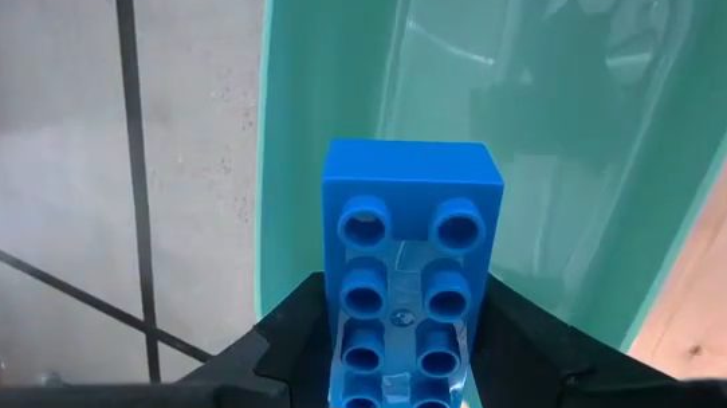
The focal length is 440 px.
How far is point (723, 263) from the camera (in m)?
0.18
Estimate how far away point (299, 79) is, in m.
0.16
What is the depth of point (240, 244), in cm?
138.1
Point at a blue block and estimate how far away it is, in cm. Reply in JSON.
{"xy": [412, 192], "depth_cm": 7.6}
